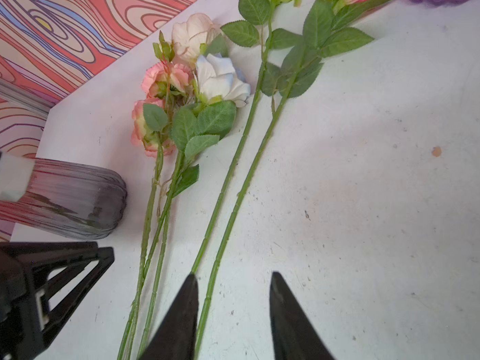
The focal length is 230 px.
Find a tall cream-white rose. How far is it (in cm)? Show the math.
Position in the image: (193, 33)
Edge pixels: (176, 54), (207, 16)
Span in the image = √((207 - 176)² + (54 - 16)²) = 49 px
Actual span ≈ 6.9 cm
Distance = focal length · actual span / span in the image = 230 · 6.9 / 49 = 32.4 cm
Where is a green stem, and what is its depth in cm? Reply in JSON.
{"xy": [264, 53], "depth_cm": 30.0}
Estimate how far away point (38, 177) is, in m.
0.270
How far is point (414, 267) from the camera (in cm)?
16.3
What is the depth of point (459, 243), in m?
0.155
